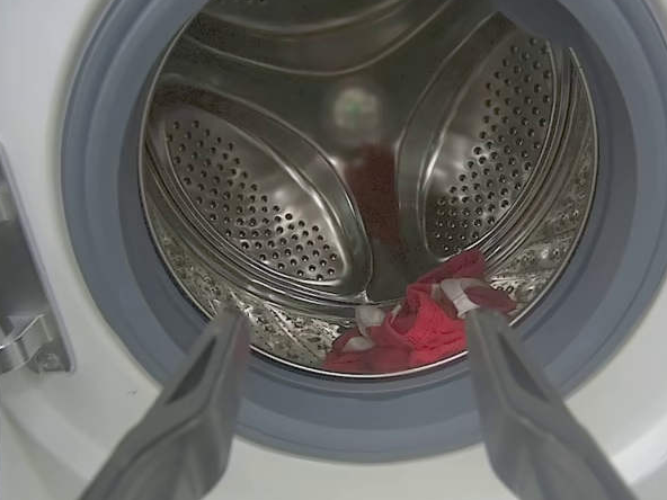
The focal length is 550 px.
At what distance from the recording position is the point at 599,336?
1.100ft

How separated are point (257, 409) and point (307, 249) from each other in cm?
40.3

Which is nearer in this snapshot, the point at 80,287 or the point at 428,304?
the point at 80,287

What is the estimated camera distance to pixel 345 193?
0.715 m

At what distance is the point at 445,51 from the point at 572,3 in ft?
1.327

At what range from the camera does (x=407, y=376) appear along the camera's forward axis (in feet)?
1.452

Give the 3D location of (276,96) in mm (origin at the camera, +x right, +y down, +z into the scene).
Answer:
(-66, -178, 668)

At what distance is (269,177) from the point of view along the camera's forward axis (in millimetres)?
720

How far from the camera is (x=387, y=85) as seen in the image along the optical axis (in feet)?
2.175

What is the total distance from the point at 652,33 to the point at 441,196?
1.497ft

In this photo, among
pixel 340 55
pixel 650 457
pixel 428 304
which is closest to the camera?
pixel 650 457

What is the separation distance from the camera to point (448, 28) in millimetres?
640

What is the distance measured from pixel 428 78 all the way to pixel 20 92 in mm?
475

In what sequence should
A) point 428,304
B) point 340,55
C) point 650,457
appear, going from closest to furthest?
point 650,457, point 428,304, point 340,55

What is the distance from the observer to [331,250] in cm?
75.2

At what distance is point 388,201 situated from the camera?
71.9 centimetres

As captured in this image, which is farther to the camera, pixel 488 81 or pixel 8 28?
pixel 488 81

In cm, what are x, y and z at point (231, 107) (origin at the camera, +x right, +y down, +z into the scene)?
(-12.1, -16.8, 68.3)

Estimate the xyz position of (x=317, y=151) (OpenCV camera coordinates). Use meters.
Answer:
(-0.020, -0.119, 0.692)

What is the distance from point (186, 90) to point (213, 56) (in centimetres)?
5.4

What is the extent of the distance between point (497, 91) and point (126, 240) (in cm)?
50.5

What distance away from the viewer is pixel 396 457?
378 mm

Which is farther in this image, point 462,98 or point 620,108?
point 462,98
